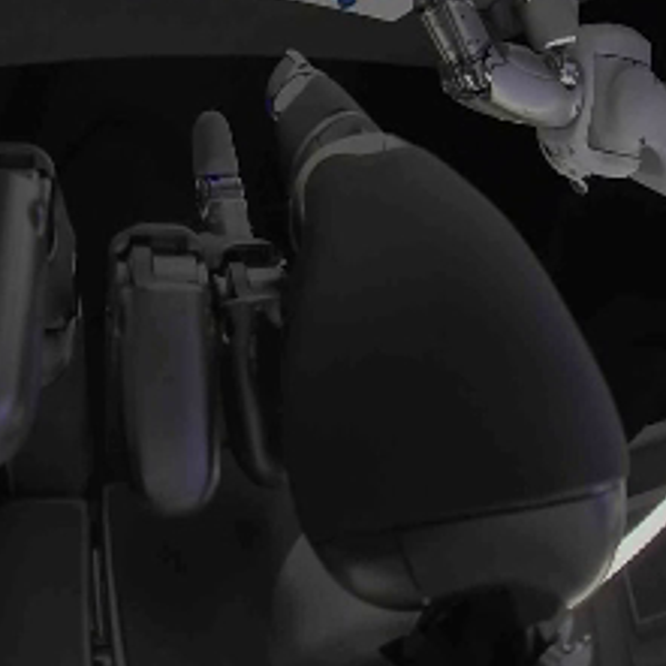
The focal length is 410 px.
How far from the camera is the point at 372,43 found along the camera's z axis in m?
0.48

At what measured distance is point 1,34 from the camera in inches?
6.79

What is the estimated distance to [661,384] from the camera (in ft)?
3.34

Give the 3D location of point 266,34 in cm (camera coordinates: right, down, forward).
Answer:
(-6.4, -23.0, 34.2)

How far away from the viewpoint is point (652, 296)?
0.93 m

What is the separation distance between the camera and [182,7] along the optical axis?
23.8cm

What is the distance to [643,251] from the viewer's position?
0.91 meters

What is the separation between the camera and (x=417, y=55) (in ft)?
2.00

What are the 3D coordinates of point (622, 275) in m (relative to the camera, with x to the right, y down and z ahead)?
(0.763, -0.075, 0.921)

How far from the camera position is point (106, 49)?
24.8cm

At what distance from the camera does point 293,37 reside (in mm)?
374
